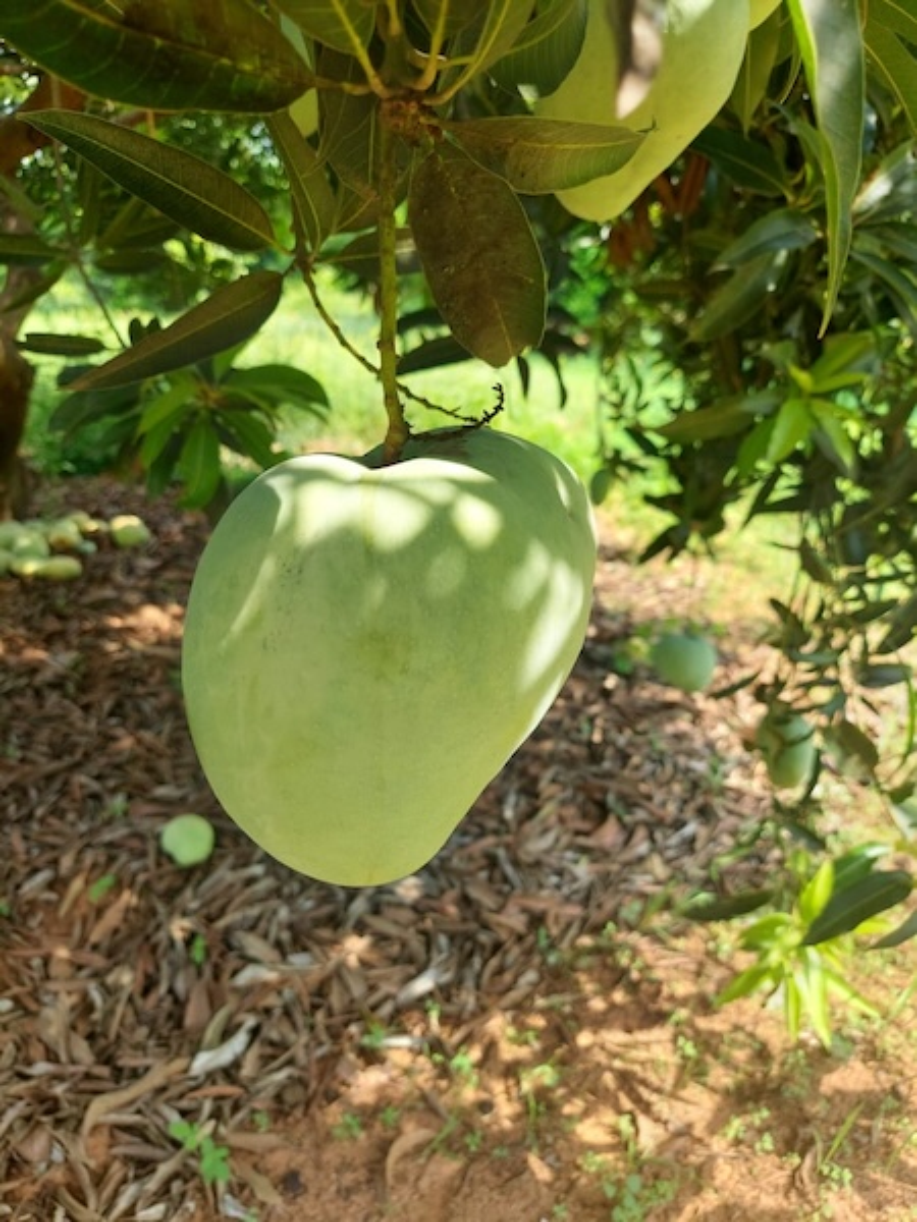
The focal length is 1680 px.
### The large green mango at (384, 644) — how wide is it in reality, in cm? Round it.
12 centimetres

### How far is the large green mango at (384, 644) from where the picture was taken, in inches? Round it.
20 inches

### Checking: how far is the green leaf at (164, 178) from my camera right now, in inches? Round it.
22 inches

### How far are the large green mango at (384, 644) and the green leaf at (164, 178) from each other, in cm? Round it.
18 centimetres

